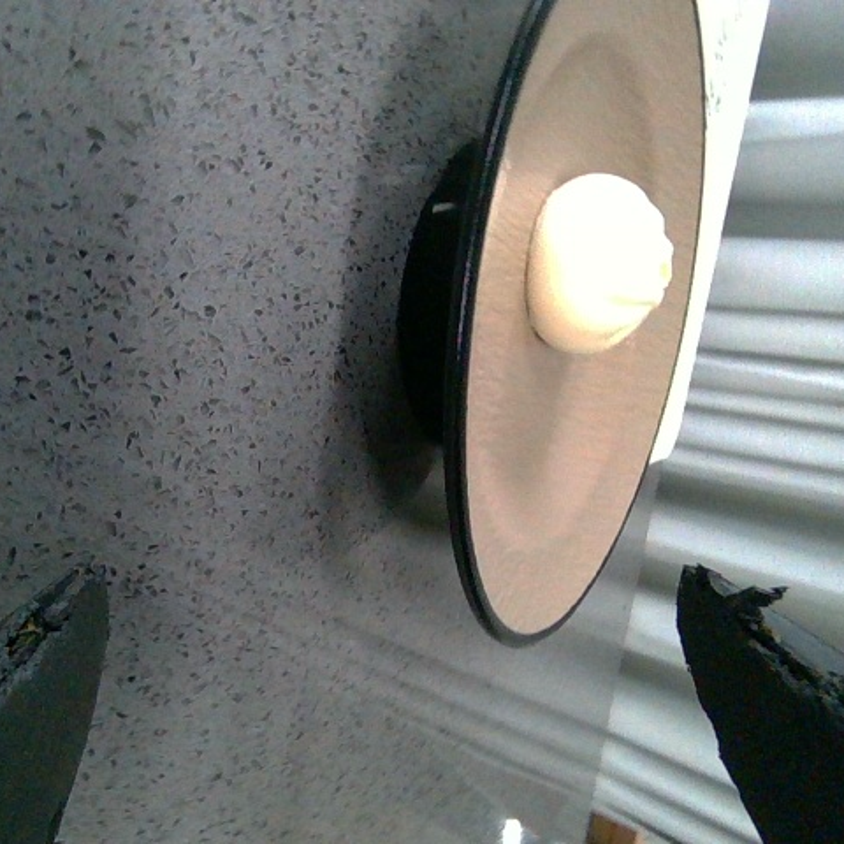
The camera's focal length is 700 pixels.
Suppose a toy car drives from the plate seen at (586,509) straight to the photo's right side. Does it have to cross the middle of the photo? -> no
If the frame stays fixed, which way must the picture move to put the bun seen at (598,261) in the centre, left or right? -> left
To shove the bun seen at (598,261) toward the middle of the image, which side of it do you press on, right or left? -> right
